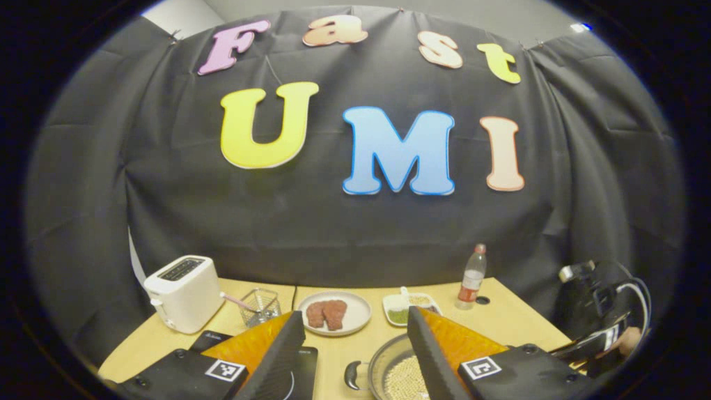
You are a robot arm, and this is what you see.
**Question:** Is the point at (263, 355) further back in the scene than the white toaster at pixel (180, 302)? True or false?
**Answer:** False.

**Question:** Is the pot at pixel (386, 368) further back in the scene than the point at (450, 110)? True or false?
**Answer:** False.

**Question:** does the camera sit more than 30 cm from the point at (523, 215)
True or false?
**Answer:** True.

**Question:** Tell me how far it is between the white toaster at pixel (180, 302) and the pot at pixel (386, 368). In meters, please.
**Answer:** About 0.507 m.

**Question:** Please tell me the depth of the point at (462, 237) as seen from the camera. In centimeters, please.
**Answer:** About 73.1 cm.

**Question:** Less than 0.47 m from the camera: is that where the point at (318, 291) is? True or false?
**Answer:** False.

